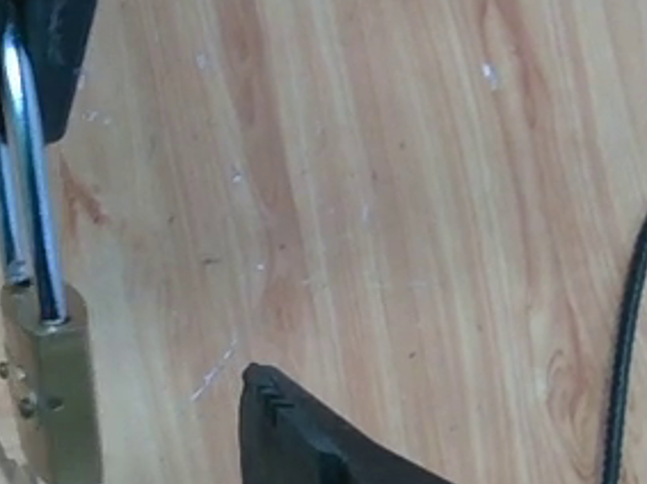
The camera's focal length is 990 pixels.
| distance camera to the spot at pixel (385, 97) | 34.6 centimetres. |
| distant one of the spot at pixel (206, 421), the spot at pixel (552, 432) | The spot at pixel (552, 432). |
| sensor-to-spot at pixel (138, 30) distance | 31.0 centimetres. |
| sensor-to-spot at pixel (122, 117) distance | 30.7 centimetres. |
